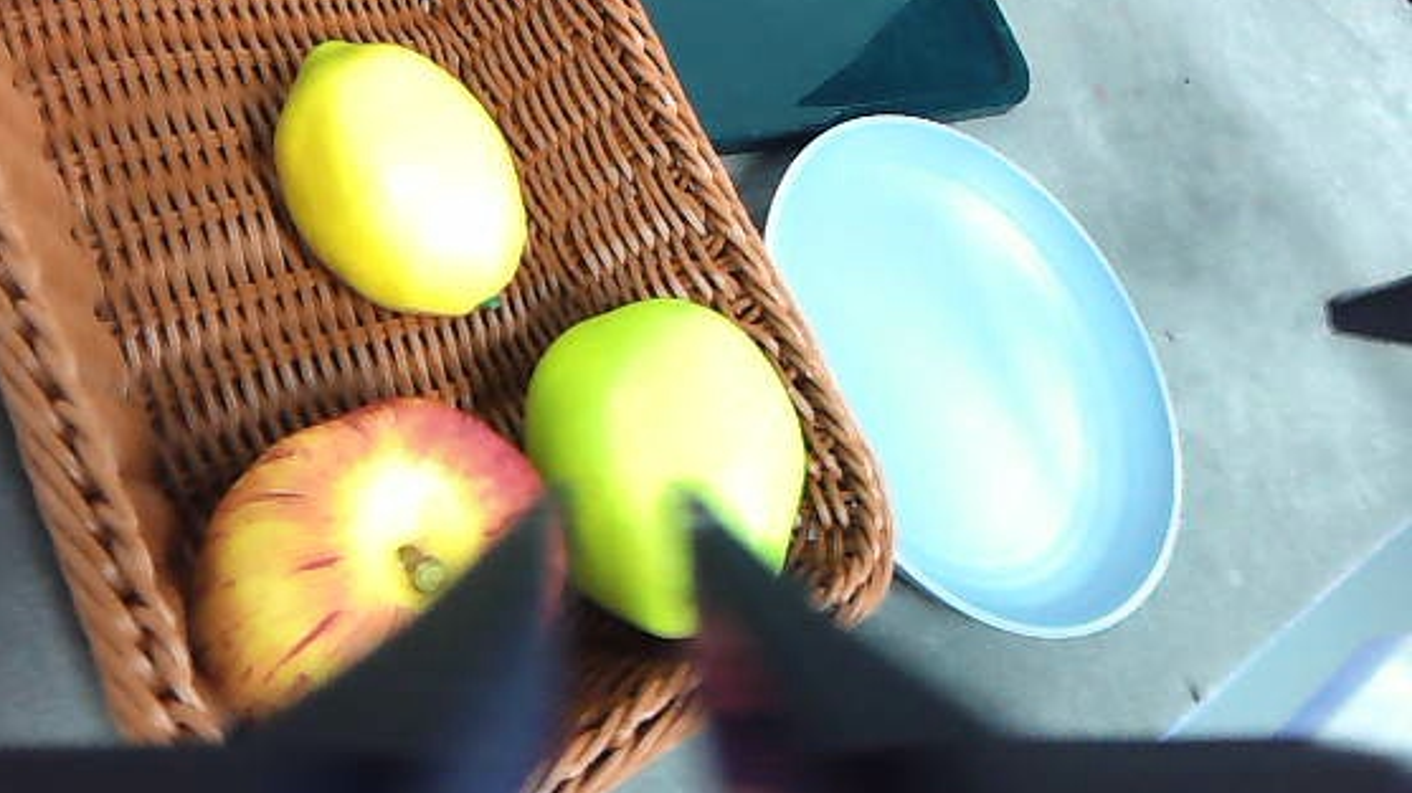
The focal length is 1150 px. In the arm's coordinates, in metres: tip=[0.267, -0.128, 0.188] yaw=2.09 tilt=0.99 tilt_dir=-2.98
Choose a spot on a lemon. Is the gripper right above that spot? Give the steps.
Lemon: pixel (401, 176)
Spot straight below the gripper: (268, 753)
Gap right in the picture ~ 0.001 m
Gap up in the picture ~ 0.124 m
Picture right, in the arm's axes = (cos(yaw), sin(yaw)) = (cos(2.09), sin(2.09)) = (-0.496, 0.868)
Picture up, in the arm's axes = (-sin(yaw), cos(yaw)) = (-0.868, -0.496)
Move = gap right * picture right + gap up * picture up = 0.001 * (-0.496, 0.868) + 0.124 * (-0.868, -0.496) = (-0.108, -0.061) m
Target = tip + move = (0.267, -0.128) + (-0.108, -0.061) = (0.159, -0.189) m
Length of the move = sqrt((-0.108)**2 + (-0.061)**2) = 0.124 m
Lined up (within 0.02 m)? 0.124 >= 0.02, so no
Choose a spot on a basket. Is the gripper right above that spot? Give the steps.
Basket: pixel (97, 87)
Spot straight below the gripper: (268, 753)
Gap right in the picture ~ -0.072 m
Gap up in the picture ~ 0.159 m
Picture right, in the arm's axes = (cos(yaw), sin(yaw)) = (cos(2.09), sin(2.09)) = (-0.496, 0.868)
Picture up, in the arm's axes = (-sin(yaw), cos(yaw)) = (-0.868, -0.496)
Move = gap right * picture right + gap up * picture up = -0.072 * (-0.496, 0.868) + 0.159 * (-0.868, -0.496) = (-0.102, -0.141) m
Target = tip + move = (0.267, -0.128) + (-0.102, -0.141) = (0.165, -0.269) m
Length of the move = sqrt((-0.102)**2 + (-0.141)**2) = 0.174 m
Lined up (within 0.02 m)? 0.174 >= 0.02, so no
